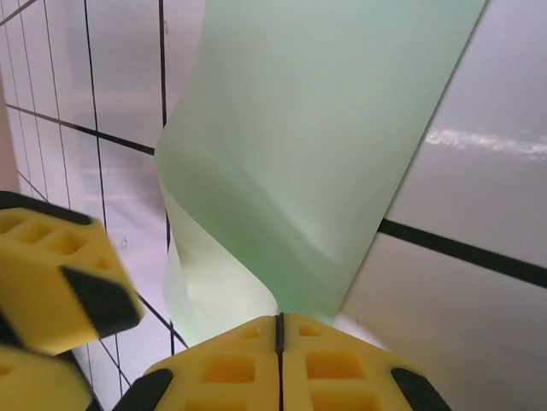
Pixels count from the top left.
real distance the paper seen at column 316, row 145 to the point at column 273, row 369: 6.0 cm
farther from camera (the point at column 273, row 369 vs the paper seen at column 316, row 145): the paper seen at column 316, row 145
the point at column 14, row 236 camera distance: 10.5 cm
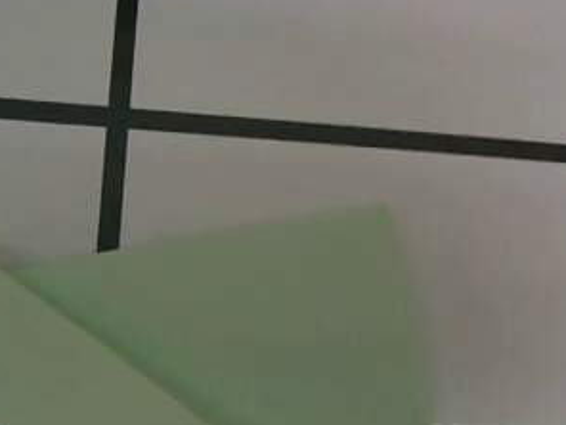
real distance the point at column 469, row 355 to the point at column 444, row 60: 5.8 cm
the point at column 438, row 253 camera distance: 14.3 cm
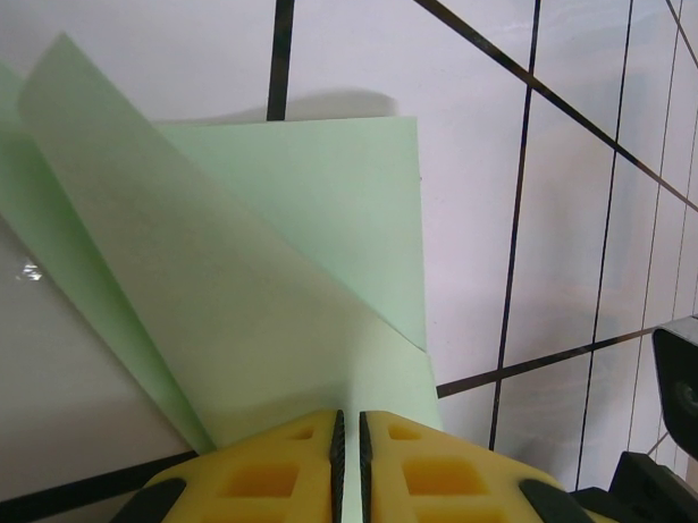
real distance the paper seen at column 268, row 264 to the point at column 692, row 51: 39.2 cm
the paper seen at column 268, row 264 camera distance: 8.2 cm
